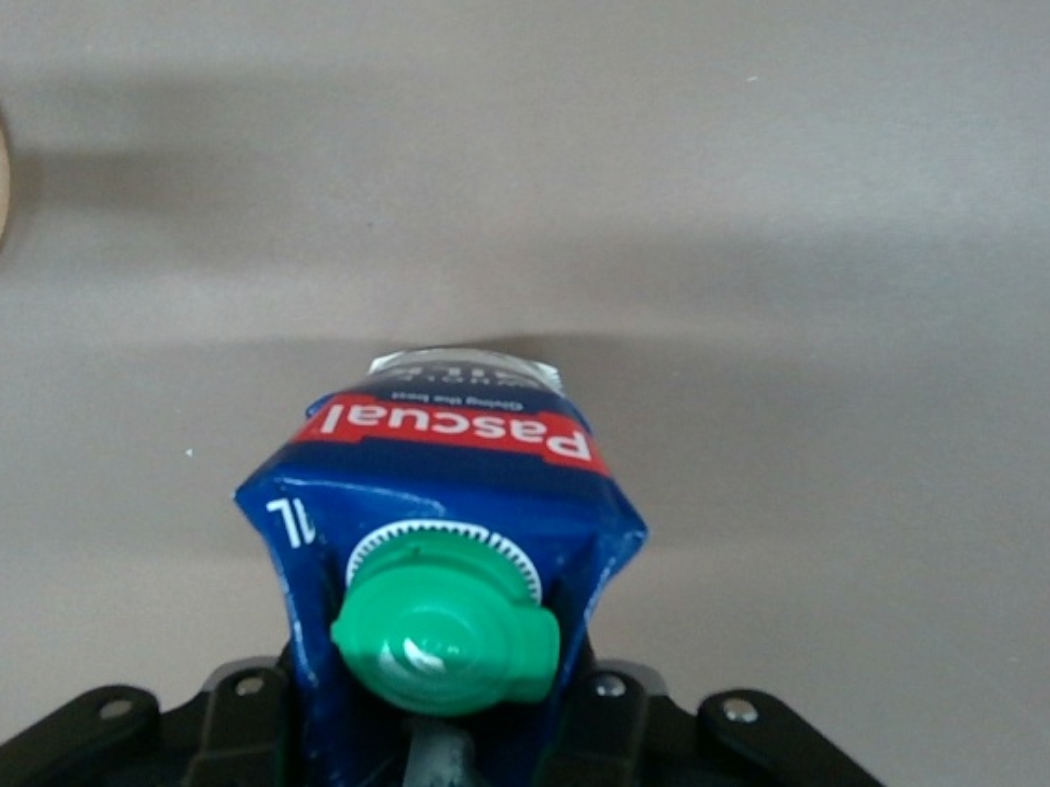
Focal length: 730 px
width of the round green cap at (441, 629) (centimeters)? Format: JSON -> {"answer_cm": 3}
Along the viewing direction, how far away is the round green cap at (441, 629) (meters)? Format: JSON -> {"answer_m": 0.11}
